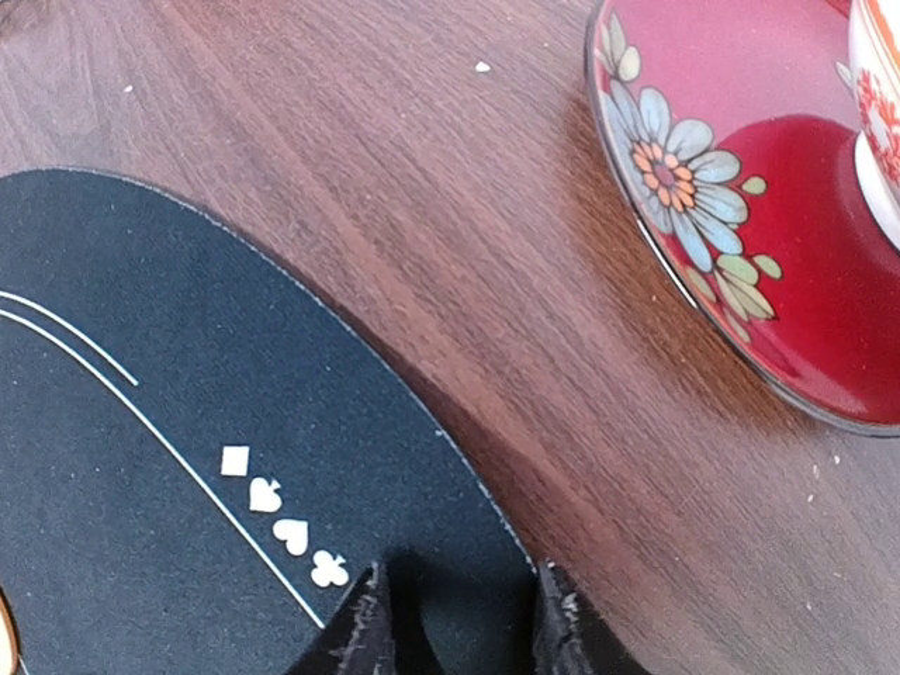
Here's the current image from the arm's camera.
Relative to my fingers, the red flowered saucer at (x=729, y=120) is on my right.
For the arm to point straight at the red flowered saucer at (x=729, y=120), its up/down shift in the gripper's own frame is 97 mm up.
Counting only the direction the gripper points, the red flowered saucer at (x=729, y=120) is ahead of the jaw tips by 56 mm.
